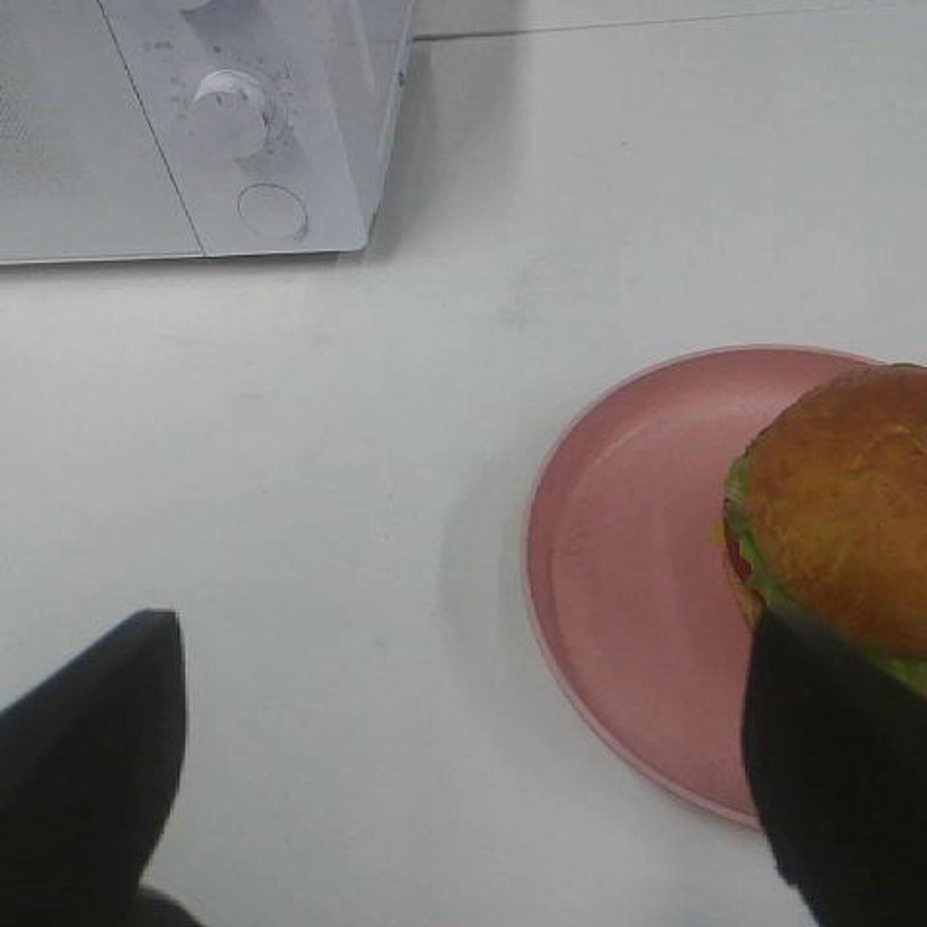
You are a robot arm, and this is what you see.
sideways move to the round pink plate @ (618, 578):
69 millimetres to the right.
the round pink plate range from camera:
397 millimetres.
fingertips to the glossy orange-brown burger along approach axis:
167 millimetres.
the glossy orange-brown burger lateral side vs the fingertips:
Right.
